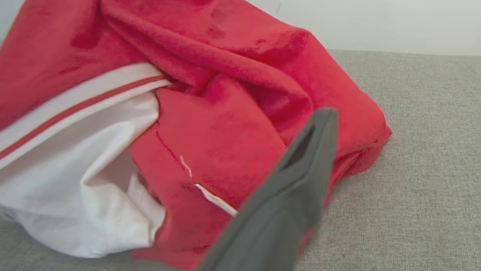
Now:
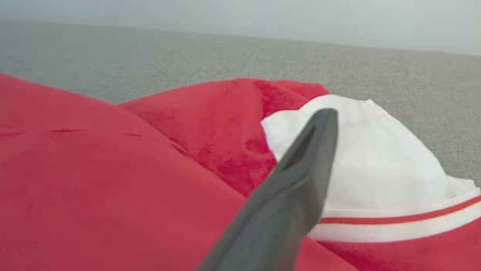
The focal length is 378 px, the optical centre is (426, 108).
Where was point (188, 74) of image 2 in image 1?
hidden
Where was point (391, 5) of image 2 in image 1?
[448, 24]
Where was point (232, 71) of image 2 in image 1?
hidden
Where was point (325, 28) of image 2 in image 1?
[390, 49]
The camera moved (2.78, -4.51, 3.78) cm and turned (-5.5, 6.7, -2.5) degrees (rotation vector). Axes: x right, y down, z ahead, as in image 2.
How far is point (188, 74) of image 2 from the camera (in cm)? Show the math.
Match in image 1: hidden, so can't triangulate
Depth ≈ 35.1 cm
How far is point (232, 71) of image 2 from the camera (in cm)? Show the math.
Match in image 1: hidden, so can't triangulate
Depth ≈ 36.8 cm
